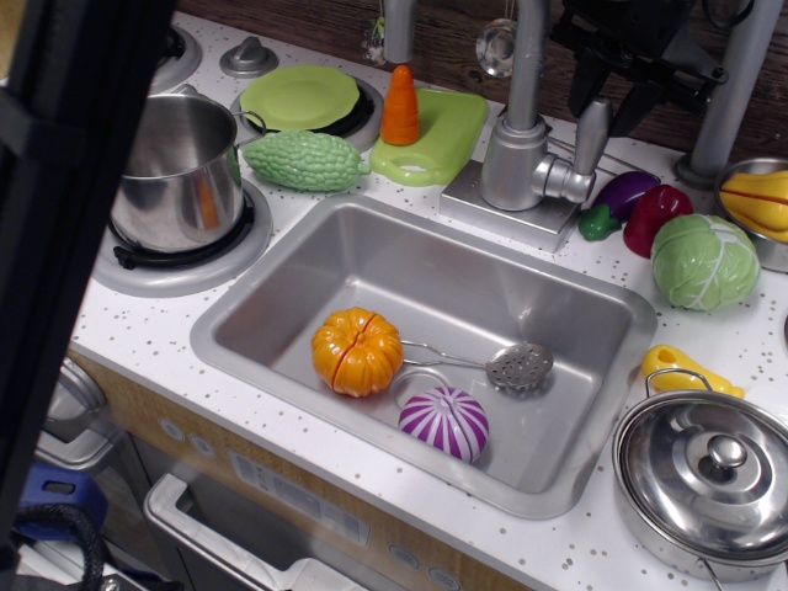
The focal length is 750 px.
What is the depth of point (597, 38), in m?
0.44
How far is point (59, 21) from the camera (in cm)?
14.4
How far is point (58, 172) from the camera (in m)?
0.15
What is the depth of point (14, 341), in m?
0.17
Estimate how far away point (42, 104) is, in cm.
14.8
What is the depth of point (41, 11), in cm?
14.8
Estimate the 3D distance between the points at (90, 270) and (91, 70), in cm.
4.6
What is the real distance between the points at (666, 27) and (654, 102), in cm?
4.6
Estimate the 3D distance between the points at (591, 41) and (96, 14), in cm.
35.7
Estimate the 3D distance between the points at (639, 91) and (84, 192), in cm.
36.0
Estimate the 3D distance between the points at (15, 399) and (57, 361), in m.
0.01
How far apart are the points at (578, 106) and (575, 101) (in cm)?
0.4
